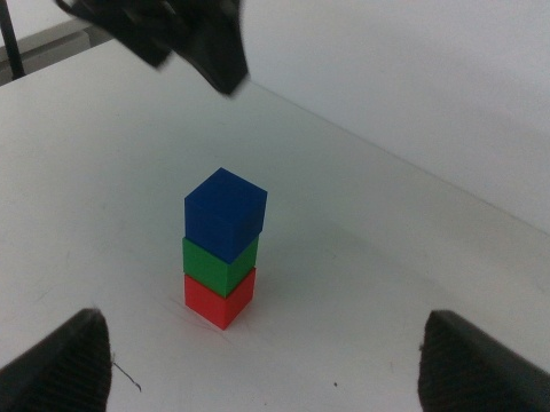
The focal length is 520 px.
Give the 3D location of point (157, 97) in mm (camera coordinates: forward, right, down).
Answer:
(770, -177, -163)

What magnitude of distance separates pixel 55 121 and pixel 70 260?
0.826 ft

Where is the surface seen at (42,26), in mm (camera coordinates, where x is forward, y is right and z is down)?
(895, -411, -318)

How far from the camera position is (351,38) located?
2.255ft

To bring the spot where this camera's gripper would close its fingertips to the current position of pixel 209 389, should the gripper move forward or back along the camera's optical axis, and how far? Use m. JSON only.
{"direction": "forward", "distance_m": 0.340}

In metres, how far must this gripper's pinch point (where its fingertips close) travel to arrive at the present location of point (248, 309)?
0.41

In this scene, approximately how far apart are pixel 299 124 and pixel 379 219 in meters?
0.20

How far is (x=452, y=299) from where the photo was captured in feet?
1.87

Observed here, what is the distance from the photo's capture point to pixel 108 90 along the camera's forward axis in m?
0.77

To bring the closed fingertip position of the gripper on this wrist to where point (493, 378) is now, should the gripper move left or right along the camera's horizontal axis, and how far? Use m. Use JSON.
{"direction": "right", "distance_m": 0.040}

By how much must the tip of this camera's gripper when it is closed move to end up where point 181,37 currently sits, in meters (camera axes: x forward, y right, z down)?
(0.139, -0.045, -0.118)

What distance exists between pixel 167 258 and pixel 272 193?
164mm

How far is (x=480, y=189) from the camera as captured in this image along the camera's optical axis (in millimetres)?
690

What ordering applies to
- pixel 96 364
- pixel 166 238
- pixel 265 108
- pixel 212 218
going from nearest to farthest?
pixel 96 364 → pixel 212 218 → pixel 166 238 → pixel 265 108

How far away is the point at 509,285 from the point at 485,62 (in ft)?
0.82

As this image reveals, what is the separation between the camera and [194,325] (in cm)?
50.3

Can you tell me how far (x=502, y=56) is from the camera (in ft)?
1.93

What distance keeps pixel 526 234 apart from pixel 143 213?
0.46 meters

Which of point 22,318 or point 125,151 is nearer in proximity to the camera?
point 22,318

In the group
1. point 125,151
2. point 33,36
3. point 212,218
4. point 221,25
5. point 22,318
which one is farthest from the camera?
point 33,36

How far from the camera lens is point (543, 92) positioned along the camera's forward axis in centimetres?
58.2

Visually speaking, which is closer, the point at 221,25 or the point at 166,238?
the point at 221,25

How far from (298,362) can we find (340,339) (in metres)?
0.05

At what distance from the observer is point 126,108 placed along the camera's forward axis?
0.74 meters

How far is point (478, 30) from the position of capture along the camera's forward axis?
58.8cm

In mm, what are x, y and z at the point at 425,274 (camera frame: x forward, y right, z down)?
(592, 166, 76)

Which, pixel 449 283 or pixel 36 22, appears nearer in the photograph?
pixel 449 283
